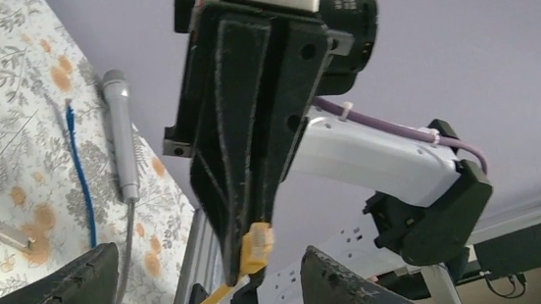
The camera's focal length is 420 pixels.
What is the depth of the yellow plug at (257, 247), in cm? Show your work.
Actual span ≈ 2.4 cm
Edge pixels: (255, 273), (259, 222)
Apparent span = sqrt((259 - 255)^2 + (273 - 222)^2) = 51 px
Distance from the camera = focal length * actual span / apparent span = 420 * 2.4 / 51 = 19.8 cm
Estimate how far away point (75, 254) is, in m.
0.499
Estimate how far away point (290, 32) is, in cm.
18.8
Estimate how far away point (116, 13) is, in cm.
68.6
